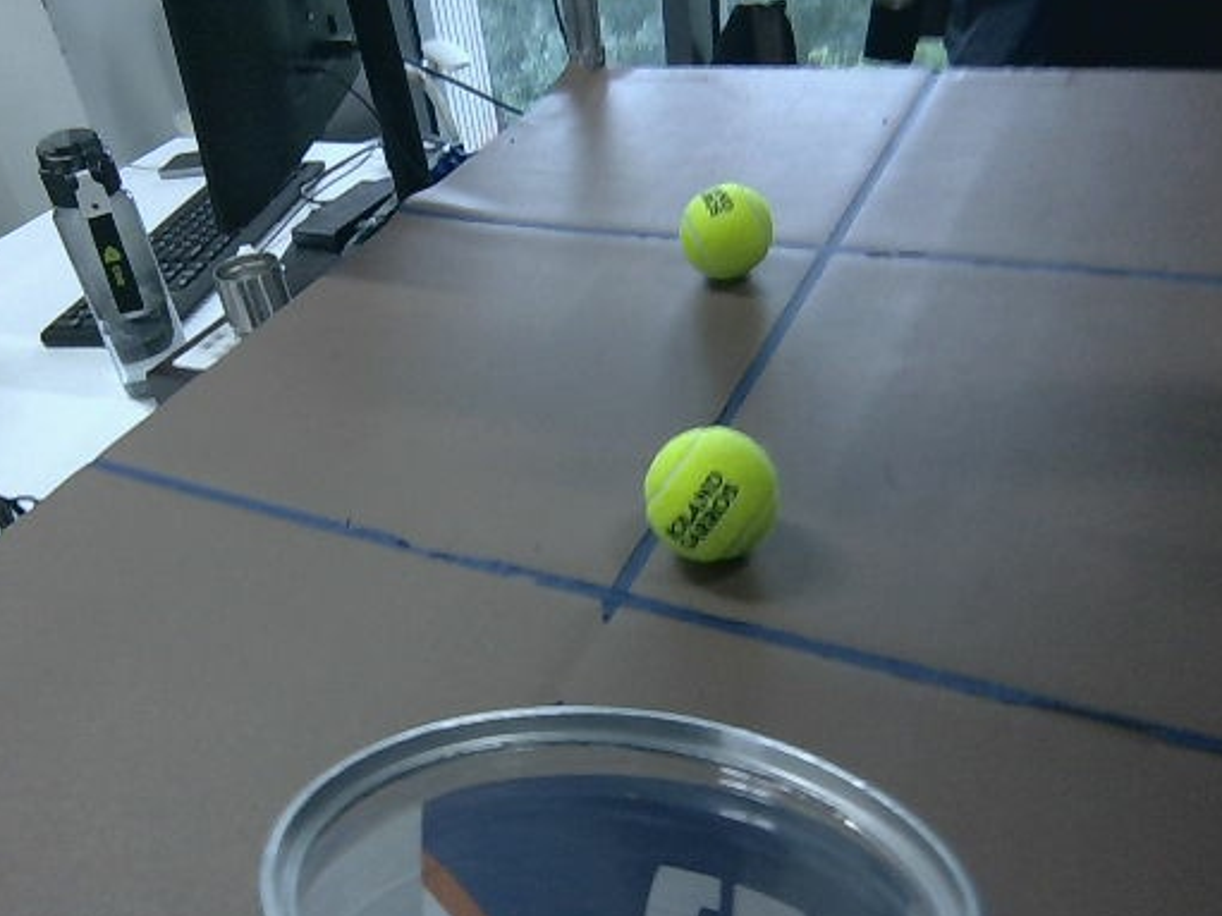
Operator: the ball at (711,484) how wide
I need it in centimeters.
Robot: About 6.7 cm.
